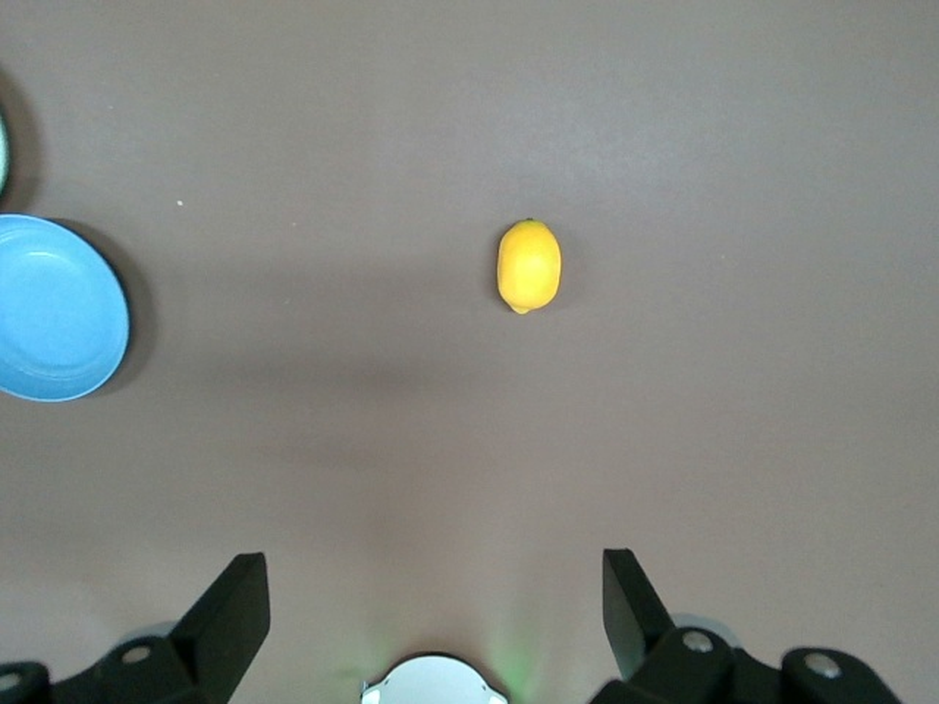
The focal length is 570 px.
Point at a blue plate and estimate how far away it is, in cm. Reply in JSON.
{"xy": [63, 304], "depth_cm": 60.0}
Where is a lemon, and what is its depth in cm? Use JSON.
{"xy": [530, 253], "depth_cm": 53.0}
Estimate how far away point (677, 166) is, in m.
0.556
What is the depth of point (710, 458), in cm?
64.0
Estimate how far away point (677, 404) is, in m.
0.623
